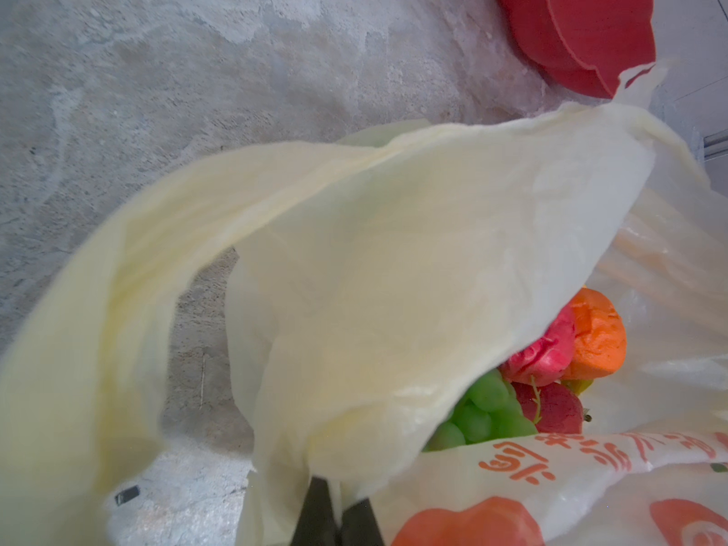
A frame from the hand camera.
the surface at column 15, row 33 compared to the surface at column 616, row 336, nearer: The surface at column 15, row 33
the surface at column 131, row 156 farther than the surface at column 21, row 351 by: 2.7 centimetres
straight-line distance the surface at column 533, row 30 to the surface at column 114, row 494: 39.6 centimetres
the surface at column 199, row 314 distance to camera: 13.3 centimetres
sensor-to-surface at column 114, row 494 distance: 11.0 centimetres
